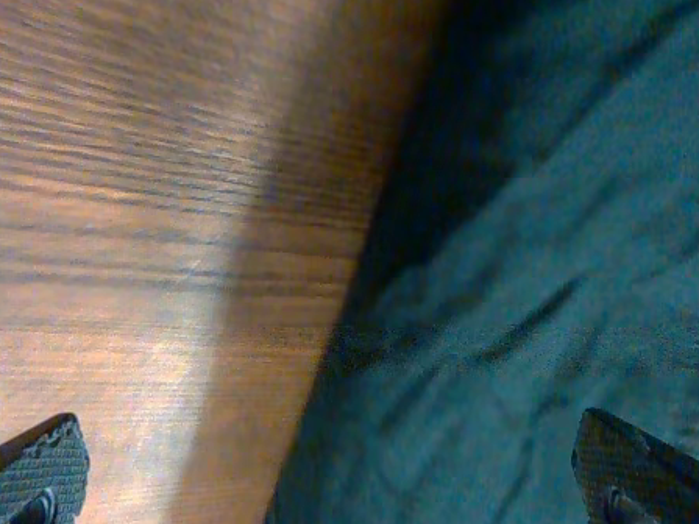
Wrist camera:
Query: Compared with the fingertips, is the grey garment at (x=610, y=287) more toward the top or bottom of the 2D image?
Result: top
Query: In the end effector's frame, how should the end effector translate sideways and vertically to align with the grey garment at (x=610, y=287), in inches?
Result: right: 4 inches and down: 1 inch
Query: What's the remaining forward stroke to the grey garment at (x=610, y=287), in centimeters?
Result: about 11 centimeters
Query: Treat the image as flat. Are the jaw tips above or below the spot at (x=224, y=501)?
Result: above
